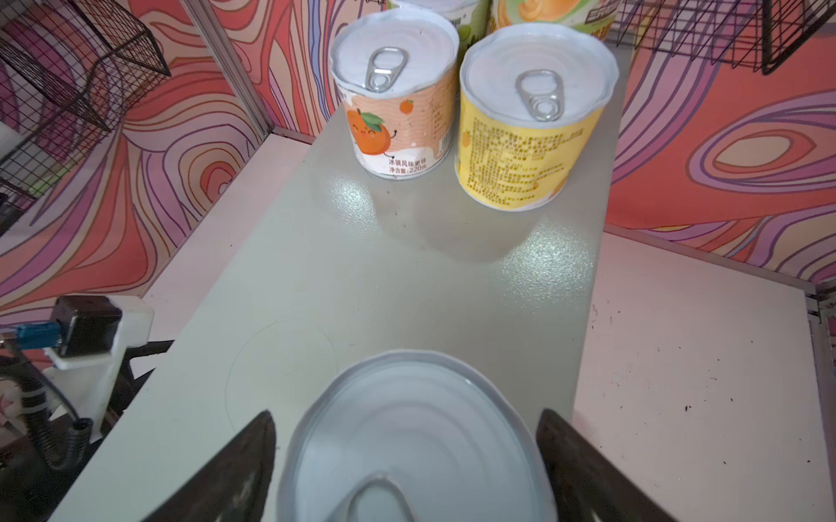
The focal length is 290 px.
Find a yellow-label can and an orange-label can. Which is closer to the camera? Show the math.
Yellow-label can: at (529, 136), depth ≈ 13.9 cm
Orange-label can: at (397, 113), depth ≈ 16.3 cm
Depths: 13.9 < 16.3
Closer to the camera: yellow-label can
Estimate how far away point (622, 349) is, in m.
0.473
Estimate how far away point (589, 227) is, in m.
0.177
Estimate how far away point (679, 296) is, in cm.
50.0
